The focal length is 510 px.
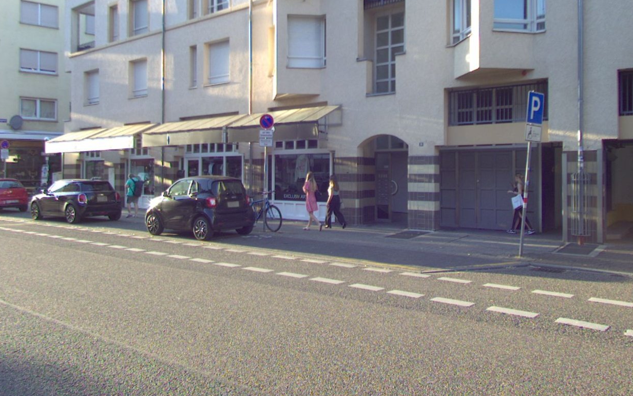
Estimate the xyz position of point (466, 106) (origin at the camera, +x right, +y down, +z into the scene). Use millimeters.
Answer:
(4773, -2832, 16231)

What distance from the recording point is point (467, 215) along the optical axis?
1485 cm

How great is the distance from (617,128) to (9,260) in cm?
1244

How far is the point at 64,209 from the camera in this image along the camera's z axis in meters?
16.6

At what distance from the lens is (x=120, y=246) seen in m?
11.3

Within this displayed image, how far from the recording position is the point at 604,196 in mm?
11397

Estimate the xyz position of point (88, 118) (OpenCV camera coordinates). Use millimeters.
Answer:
(-11126, -3779, 24669)

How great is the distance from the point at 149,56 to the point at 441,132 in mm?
13812

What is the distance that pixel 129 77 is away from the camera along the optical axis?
22.7 m

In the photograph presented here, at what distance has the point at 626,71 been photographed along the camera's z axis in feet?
37.0

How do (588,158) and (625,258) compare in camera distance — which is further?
(588,158)

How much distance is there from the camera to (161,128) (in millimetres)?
21040

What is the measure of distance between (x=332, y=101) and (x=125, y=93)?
11.5 m

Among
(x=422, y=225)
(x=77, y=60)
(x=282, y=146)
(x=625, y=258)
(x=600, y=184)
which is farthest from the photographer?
(x=77, y=60)

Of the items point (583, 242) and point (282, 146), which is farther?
point (282, 146)

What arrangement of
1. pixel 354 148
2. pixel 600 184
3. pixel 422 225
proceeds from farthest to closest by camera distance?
1. pixel 354 148
2. pixel 422 225
3. pixel 600 184

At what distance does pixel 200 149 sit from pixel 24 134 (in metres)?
19.3

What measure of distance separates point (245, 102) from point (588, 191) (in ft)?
36.9

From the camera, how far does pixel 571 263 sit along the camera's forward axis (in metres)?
9.48

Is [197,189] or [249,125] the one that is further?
[249,125]

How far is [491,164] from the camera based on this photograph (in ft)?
47.1

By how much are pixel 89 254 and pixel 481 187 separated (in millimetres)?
10237

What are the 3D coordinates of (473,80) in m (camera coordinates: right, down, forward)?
(4.04, -2.93, 13.08)
